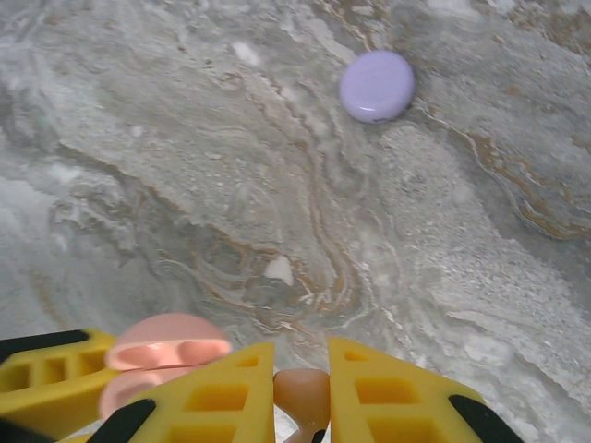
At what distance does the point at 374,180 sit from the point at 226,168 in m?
0.112

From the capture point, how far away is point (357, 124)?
0.832 feet

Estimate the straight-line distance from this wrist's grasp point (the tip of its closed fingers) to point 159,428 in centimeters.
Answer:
4.3

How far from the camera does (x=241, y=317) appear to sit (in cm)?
24.9

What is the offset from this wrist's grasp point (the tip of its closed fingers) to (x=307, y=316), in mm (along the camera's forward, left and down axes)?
(143, -6, 26)

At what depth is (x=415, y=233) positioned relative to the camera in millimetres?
228

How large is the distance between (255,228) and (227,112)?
10.0 cm

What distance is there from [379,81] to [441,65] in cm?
4.9

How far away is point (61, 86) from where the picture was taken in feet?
1.147

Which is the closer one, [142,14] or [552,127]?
[552,127]

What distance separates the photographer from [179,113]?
0.987ft

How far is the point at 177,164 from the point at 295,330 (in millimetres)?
161

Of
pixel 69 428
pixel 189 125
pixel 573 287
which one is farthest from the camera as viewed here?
pixel 189 125

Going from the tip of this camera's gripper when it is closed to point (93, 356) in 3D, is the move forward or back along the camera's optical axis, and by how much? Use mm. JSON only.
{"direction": "forward", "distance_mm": 55}

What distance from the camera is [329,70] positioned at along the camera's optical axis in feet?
0.883

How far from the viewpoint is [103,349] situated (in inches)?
5.87

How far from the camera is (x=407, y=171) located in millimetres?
237

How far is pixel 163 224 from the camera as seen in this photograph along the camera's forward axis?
283mm

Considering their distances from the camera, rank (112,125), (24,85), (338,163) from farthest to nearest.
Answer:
1. (24,85)
2. (112,125)
3. (338,163)

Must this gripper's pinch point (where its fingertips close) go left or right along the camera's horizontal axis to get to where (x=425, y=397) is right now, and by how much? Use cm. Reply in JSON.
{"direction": "right", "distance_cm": 2.2}

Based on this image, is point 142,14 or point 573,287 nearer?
point 573,287

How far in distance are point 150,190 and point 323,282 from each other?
0.161 meters

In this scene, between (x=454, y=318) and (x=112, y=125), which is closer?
(x=454, y=318)

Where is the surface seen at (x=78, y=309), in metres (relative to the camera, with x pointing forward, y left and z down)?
(0.290, 0.176, 0.071)

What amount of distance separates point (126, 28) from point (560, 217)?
15.28 inches

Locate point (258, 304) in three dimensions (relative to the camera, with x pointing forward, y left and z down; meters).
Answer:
(0.248, 0.027, 0.057)

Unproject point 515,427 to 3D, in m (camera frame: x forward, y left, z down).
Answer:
(0.192, -0.118, 0.111)
